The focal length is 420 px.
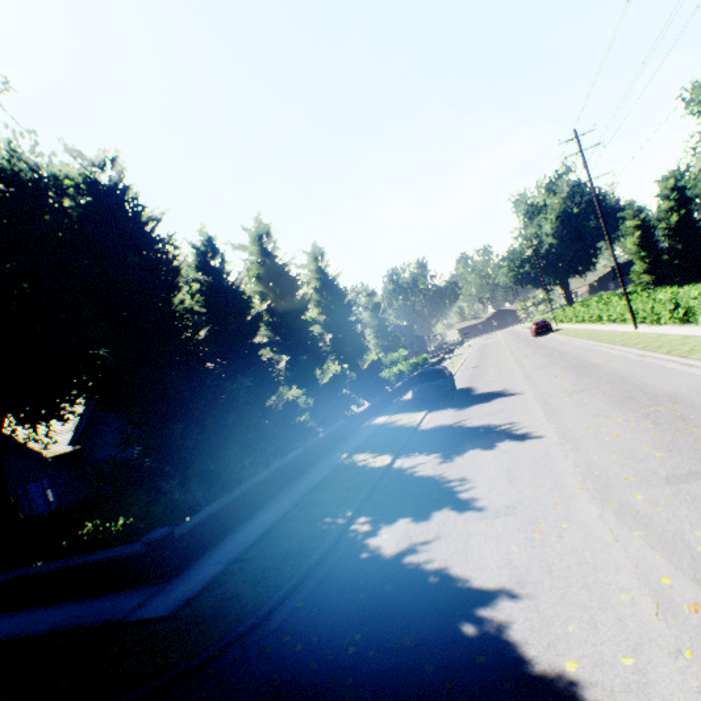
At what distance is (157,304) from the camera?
38.5 ft

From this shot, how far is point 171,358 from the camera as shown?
11.7m

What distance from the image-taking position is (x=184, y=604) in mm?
6896

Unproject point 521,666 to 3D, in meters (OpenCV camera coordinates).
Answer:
(1.50, 2.77, 3.50)

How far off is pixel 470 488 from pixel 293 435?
8.93 m

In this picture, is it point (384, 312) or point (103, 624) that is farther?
point (384, 312)

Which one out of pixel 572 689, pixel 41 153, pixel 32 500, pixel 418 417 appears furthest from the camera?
pixel 32 500

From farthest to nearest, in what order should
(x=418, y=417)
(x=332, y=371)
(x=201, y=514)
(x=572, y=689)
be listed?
(x=332, y=371), (x=418, y=417), (x=201, y=514), (x=572, y=689)

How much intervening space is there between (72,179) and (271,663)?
1227 cm

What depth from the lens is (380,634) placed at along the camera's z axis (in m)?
4.57

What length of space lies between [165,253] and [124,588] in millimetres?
7826

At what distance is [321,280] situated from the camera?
25.1 metres

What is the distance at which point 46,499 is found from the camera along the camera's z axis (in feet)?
72.4

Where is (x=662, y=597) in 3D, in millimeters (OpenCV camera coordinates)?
(2925, 2323, 3696)

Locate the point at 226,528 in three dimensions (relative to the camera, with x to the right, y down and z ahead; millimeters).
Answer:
(-2935, 4280, 10137)

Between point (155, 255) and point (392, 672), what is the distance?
1049 cm

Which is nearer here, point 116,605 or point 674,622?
point 674,622

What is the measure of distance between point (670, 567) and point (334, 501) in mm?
6842

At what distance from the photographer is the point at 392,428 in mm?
16933

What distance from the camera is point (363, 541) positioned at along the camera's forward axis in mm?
7279

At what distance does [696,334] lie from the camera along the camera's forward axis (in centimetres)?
1571

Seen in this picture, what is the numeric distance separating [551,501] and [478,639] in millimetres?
3058

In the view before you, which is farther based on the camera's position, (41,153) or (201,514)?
(41,153)
